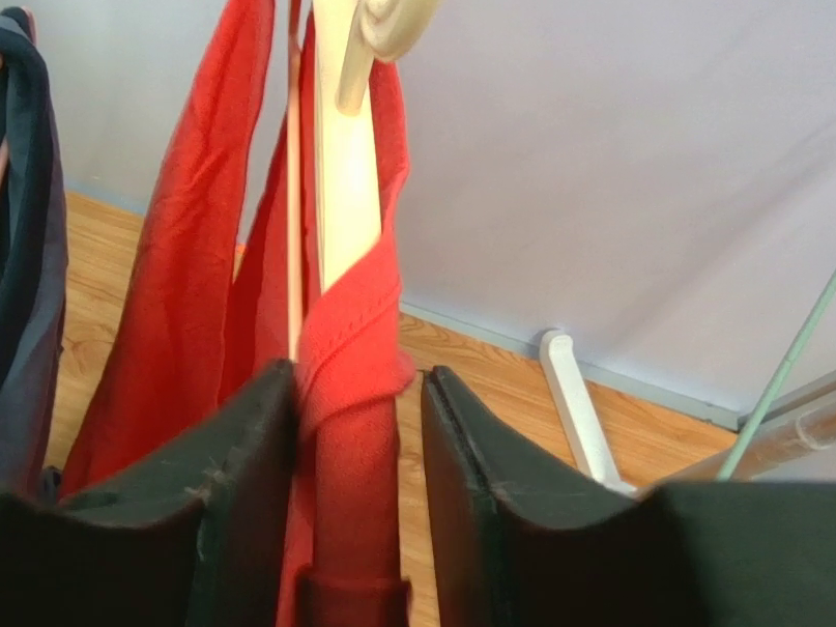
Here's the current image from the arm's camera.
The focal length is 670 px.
Question: What's the left-right separation from the fingertips to the small grey-blue cloth located at x=13, y=361? Answer in a sentence.
Answer: It comes to 123 millimetres to the left.

Question: How far should the end effector advance along its axis to be level with the small grey-blue cloth located at x=13, y=361? Tell me briefly.
Answer: Looks like 50 millimetres.

